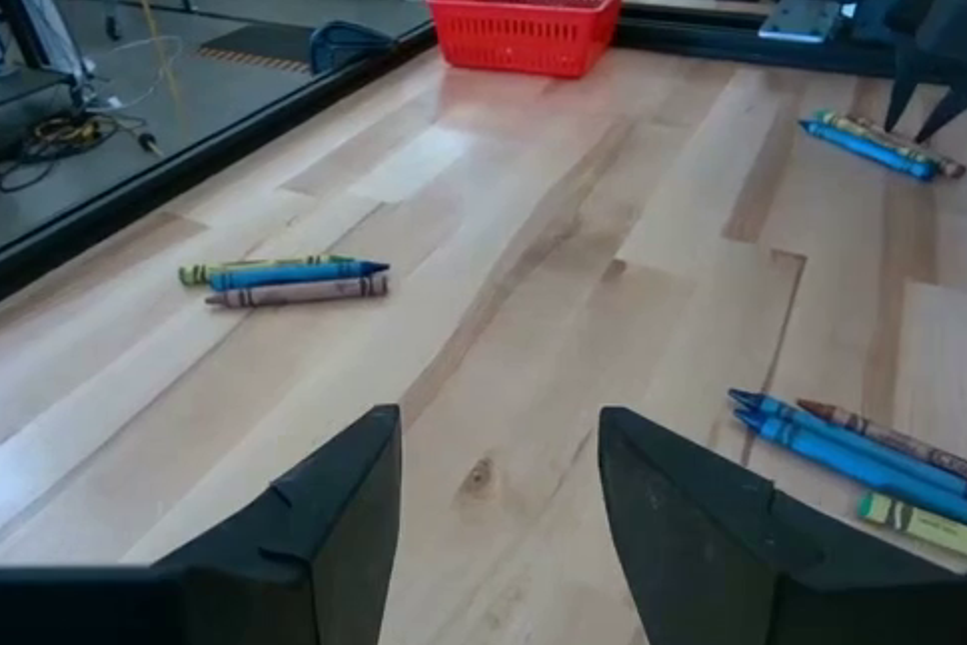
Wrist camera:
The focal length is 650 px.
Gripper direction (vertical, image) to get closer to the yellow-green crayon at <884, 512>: down.
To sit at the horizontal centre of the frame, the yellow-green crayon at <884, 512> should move left.
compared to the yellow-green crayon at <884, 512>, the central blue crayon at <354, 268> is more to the left in this shot.
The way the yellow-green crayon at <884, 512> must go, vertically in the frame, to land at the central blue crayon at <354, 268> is up.
